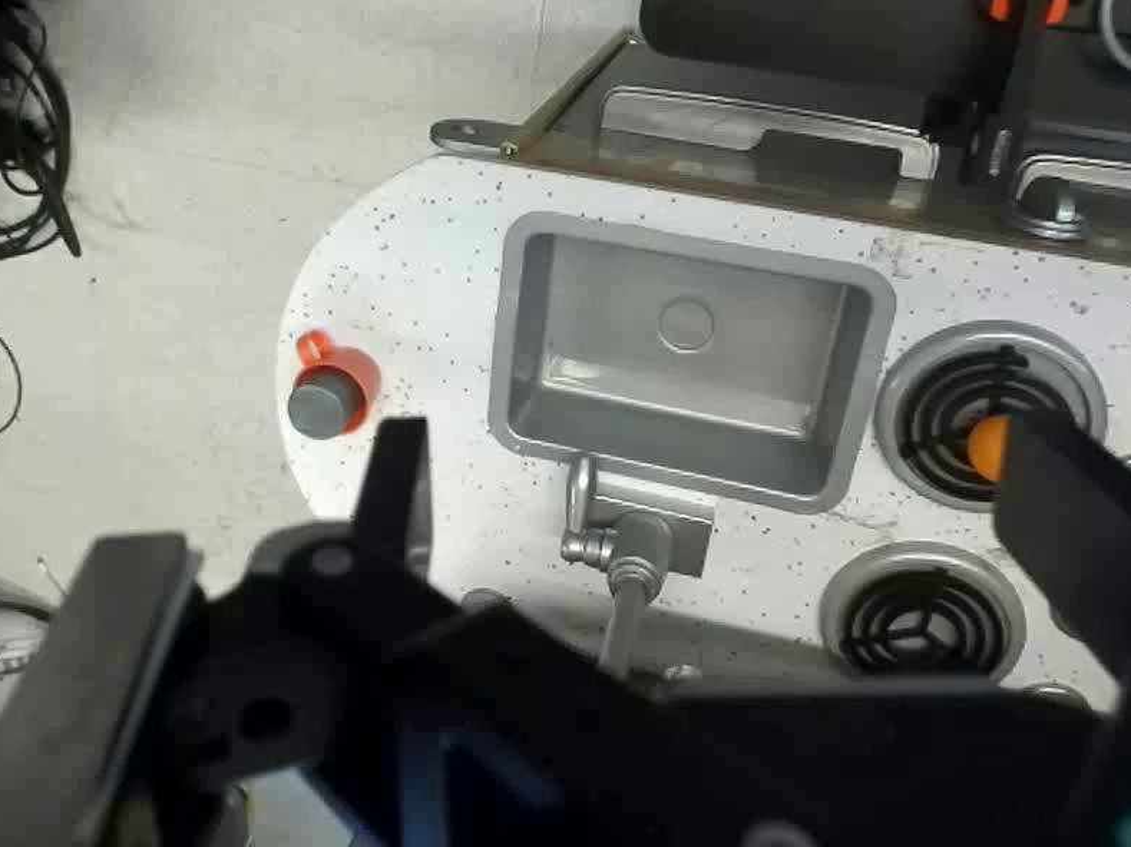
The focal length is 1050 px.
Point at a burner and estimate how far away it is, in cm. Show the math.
Location: (991, 369)
Edges: (891, 464), (1074, 350)
Size in the image = √((1074 - 891)² + (464 - 350)²) = 216 px
Actual size ≈ 13.0 cm
Distance = focal length · actual size / size in the image = 1050 · 13.0 / 216 = 63.2 cm
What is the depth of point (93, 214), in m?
1.42
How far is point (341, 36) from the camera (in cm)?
124.1
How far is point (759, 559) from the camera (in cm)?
74.9
